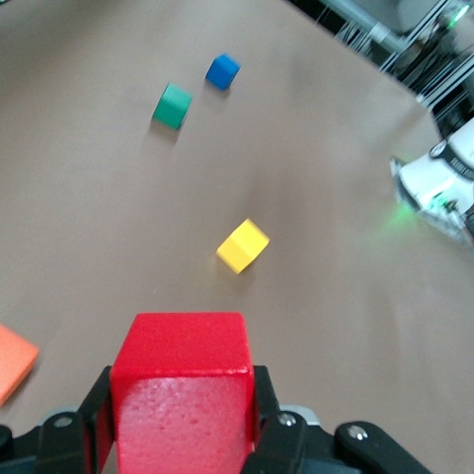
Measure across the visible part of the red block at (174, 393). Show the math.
True size ≈ 4.9 cm
Edge pixels: (112, 395), (253, 392)
Apparent size = sqrt((253 - 112)^2 + (395 - 392)^2) = 141 px
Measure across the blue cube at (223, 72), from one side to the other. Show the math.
True size ≈ 5.7 cm
Edge pixels: (210, 65), (233, 78)
Apparent size = sqrt((233 - 210)^2 + (78 - 65)^2) = 26 px
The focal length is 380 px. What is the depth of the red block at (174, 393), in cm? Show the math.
Distance from the camera = focal length * true size / apparent size = 380 * 4.9 / 141 = 13.2 cm
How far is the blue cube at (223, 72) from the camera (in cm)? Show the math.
Distance from the camera = focal length * true size / apparent size = 380 * 5.7 / 26 = 83.3 cm
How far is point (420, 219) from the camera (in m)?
0.97
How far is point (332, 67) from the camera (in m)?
1.28
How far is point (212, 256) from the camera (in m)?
0.59
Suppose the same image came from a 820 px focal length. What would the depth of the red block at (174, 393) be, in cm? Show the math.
Distance from the camera = focal length * true size / apparent size = 820 * 4.9 / 141 = 28.5 cm
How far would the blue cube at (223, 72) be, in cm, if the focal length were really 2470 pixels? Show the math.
Distance from the camera = focal length * true size / apparent size = 2470 * 5.7 / 26 = 541.5 cm
